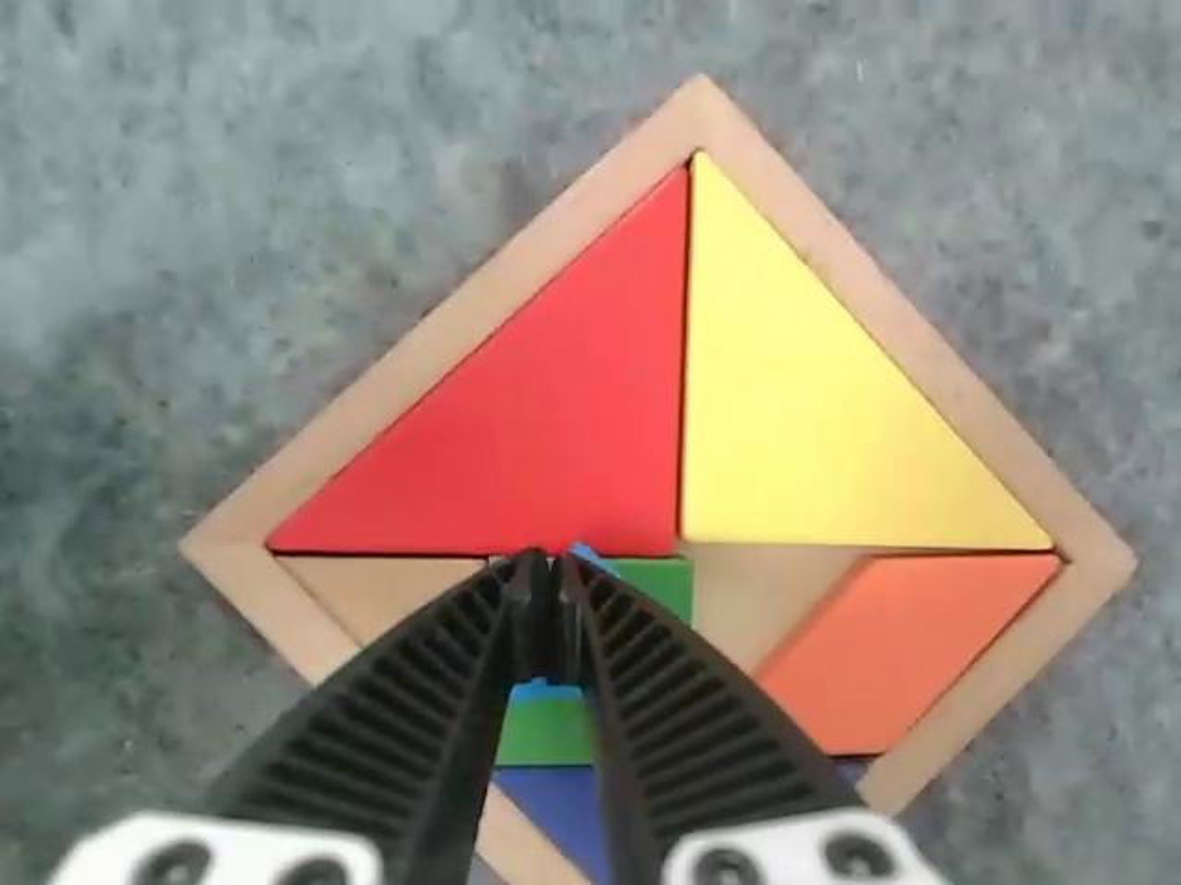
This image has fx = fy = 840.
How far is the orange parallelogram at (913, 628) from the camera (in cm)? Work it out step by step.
Physical size: about 2.8 cm
Edge pixels: (852, 570), (962, 674)
Size in the image = sqrt((962 - 852)^2 + (674 - 570)^2) = 151 px
Distance = focal length * physical size / size in the image = 840 * 2.8 / 151 = 15.6 cm
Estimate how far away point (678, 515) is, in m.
0.150
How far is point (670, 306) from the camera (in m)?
0.147
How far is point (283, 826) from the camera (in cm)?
7.8
